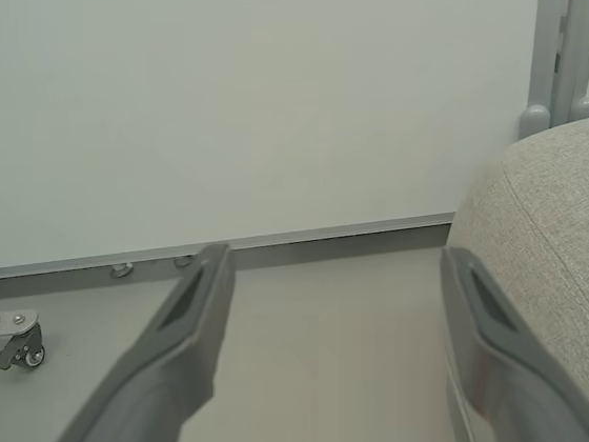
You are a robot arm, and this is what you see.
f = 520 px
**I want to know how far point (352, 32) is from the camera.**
63.7 cm.

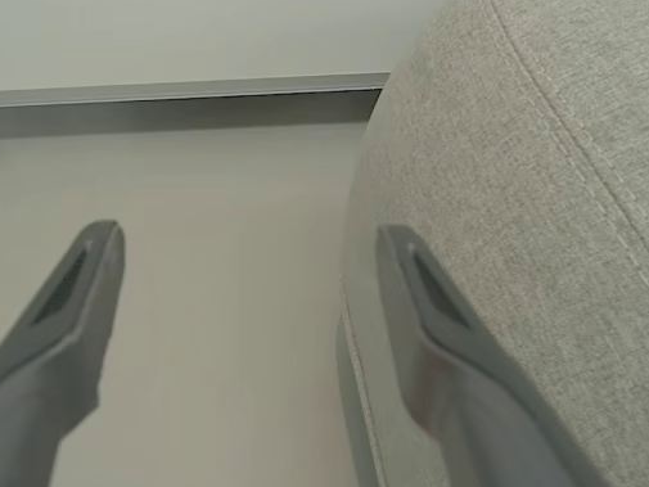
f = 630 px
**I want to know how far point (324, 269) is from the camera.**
58.9 cm.

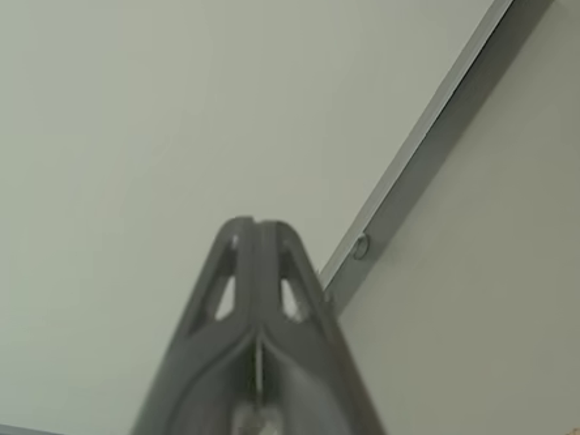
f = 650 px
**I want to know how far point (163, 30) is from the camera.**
63.3 cm.

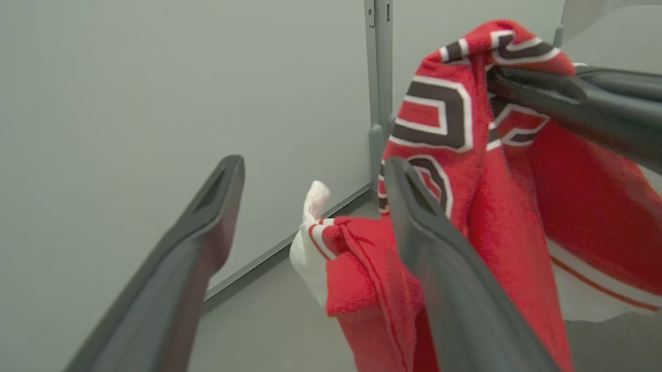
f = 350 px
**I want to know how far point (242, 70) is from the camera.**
54.6 cm.

